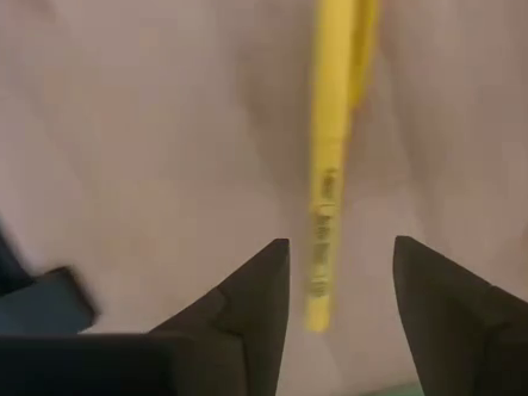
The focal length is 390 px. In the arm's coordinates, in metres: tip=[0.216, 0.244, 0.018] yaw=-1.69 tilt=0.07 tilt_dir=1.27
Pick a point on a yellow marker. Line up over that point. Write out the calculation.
Yellow marker: at (330, 137)
Where the gripper would land: (343, 219)
Gap right in the picture ≈ -0.005 m
Gap up in the picture ≈ 0.029 m
Picture right, in the arm's axes = (cos(yaw), sin(yaw)) = (cos(-1.69), sin(-1.69)) = (-0.119, -0.993)
Picture up, in the arm's axes = (-sin(yaw), cos(yaw)) = (0.993, -0.119)
Move = gap right * picture right + gap up * picture up = -0.005 * (-0.119, -0.993) + 0.029 * (0.993, -0.119) = (0.029, 0.002) m
New position = tip + move = (0.216, 0.244) + (0.029, 0.002) = (0.245, 0.246) m
Length of the move = sqrt(0.029^2 + 0.002^2) = 0.029 m
Lined up to begin with (within 0.02 m)? 0.029 >= 0.02, so no
